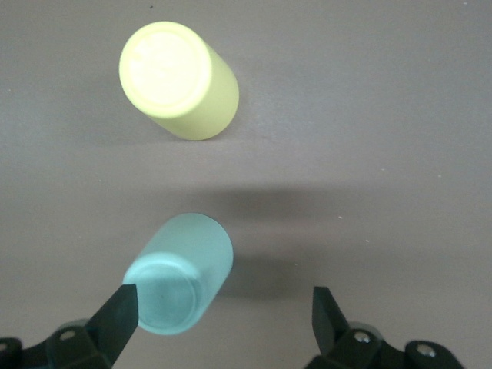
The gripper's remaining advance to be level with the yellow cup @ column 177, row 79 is 1.0 inches.
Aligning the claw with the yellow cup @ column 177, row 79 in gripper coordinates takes 1.2 inches to the left and 4.7 inches up.
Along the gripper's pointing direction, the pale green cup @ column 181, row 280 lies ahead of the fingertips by 0.8 inches.
